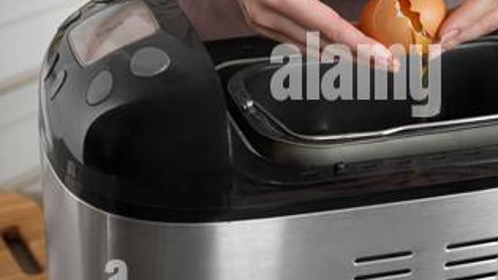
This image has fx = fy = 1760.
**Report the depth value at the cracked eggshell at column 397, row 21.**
1.066 metres.

